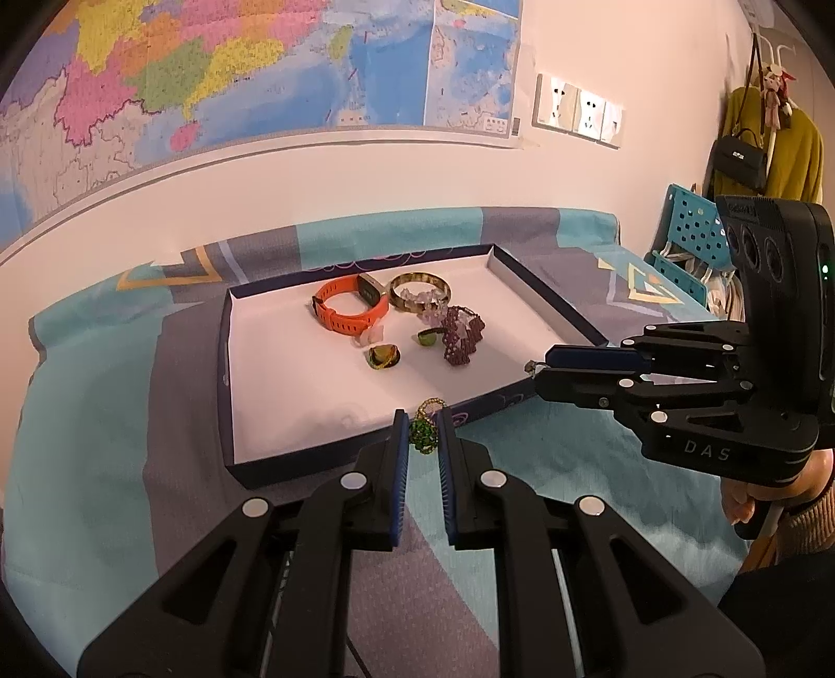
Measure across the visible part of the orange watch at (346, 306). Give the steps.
Physical span: about 6.3 cm
Edges: (323, 325), (377, 282)
Span in the image = sqrt((377 - 323)^2 + (325 - 282)^2) = 69 px
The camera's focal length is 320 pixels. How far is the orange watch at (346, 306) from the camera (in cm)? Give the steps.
Distance from the camera = focal length * physical span / span in the image = 320 * 6.3 / 69 = 29.2 cm
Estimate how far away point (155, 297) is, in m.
0.28
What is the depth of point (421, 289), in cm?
33.0
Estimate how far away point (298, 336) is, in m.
0.26
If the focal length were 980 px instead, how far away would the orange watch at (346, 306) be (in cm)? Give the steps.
Distance from the camera = focal length * physical span / span in the image = 980 * 6.3 / 69 = 89.5 cm
